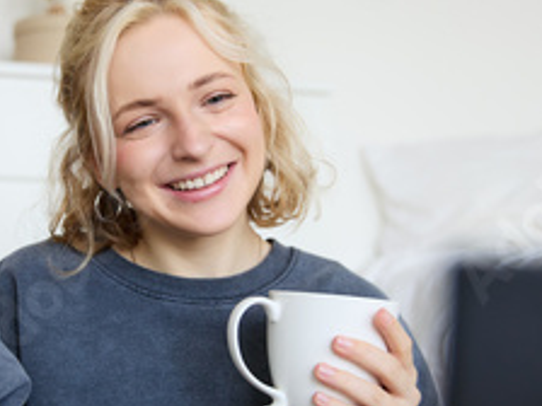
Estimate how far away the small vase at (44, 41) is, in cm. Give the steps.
Opposite edges: (12, 38), (64, 38)
Real size ≈ 13.8 cm
Apparent size = 64 − 12 = 52 px
Focal length ≈ 1050 px
Depth = focal length × real size ÷ apparent size = 1050 × 13.8 ÷ 52 = 278.7 cm
